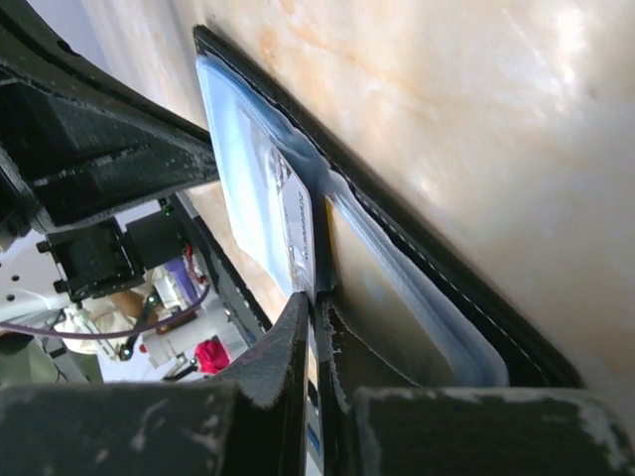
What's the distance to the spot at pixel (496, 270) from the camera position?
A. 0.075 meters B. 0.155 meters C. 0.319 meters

A

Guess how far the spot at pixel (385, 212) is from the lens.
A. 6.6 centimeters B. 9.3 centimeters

B

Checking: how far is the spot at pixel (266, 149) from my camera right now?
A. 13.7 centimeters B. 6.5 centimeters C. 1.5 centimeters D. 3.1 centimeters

A

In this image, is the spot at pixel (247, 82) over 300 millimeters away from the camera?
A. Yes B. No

B

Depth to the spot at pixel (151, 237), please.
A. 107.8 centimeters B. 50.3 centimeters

B

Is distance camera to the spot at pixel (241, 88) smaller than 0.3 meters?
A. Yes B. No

A

